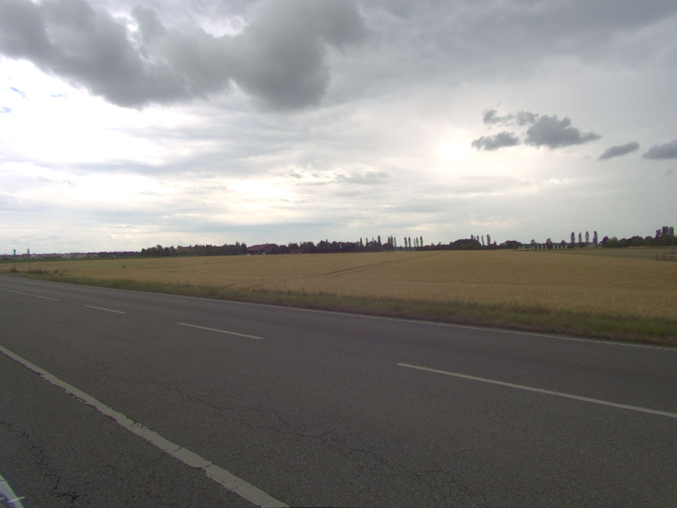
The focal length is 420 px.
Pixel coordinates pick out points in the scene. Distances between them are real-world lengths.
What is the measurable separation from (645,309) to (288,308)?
9680 millimetres

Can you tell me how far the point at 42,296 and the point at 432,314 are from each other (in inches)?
671

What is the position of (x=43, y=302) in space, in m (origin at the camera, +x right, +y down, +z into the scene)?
(-10.95, 1.73, 15.10)

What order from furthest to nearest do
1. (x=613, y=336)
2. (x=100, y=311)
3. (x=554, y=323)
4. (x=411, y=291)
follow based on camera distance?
(x=411, y=291), (x=100, y=311), (x=554, y=323), (x=613, y=336)

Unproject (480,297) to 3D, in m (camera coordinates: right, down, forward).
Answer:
(4.68, 1.41, 14.25)

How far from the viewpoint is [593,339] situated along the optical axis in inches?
311

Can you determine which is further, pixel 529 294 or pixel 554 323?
pixel 529 294

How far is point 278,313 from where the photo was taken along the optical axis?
11.7 metres

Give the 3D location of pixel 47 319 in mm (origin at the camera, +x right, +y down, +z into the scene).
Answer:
(-7492, 1631, 10484)

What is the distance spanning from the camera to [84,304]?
562 inches

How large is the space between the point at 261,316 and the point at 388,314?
3340 mm

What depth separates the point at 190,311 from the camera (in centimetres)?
1203

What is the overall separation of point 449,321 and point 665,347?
392 cm

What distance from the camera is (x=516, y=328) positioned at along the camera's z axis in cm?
905

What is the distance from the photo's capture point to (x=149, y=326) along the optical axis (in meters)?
9.45

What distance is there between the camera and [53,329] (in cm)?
891

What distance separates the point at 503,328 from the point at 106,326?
8753 mm

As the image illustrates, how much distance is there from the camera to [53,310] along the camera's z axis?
12365 millimetres

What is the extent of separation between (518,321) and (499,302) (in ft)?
13.1

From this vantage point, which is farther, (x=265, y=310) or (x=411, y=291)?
(x=411, y=291)

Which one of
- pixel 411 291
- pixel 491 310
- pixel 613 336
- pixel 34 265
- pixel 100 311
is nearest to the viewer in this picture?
pixel 613 336

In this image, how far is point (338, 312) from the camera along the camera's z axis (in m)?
11.9

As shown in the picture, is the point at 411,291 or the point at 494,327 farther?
the point at 411,291
